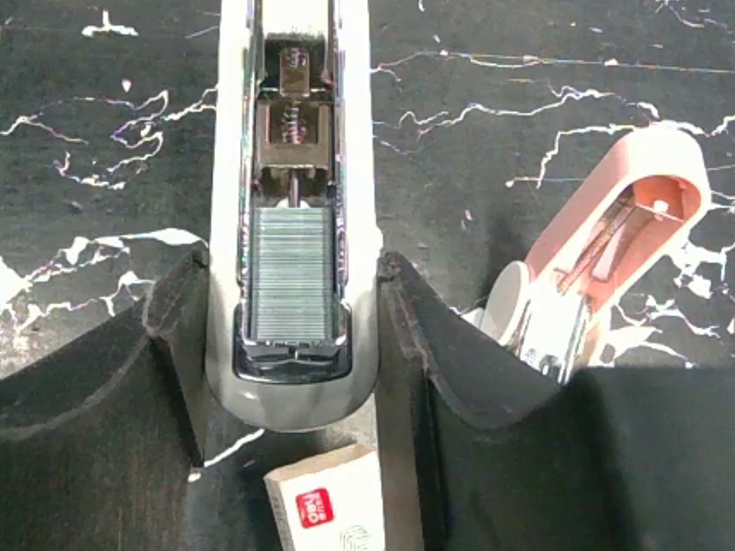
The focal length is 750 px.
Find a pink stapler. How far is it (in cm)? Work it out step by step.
Pixel: (629, 217)
Opposite edges: (558, 213), (640, 273)
Apparent size = sqrt((640 - 558)**2 + (273 - 213)**2) = 102 px
Actual size ~ 2.5 cm
Distance = focal length * actual size / apparent size = 750 * 2.5 / 102 = 18.4 cm
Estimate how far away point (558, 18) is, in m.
0.255
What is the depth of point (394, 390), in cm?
11.0
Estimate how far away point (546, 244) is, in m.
0.203
